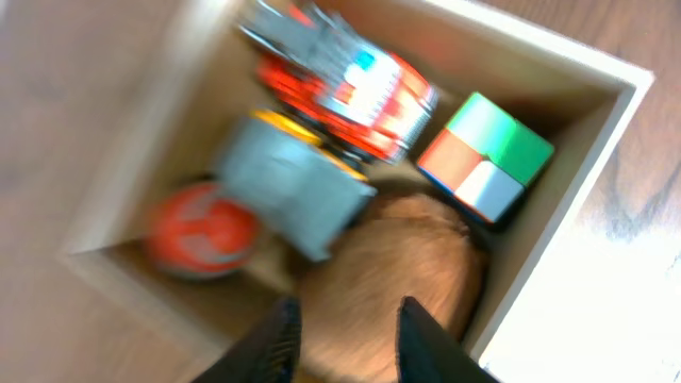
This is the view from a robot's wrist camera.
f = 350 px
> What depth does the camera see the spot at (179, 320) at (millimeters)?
166
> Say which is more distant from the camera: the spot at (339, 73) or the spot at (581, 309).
spot at (581, 309)
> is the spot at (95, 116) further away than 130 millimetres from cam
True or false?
true
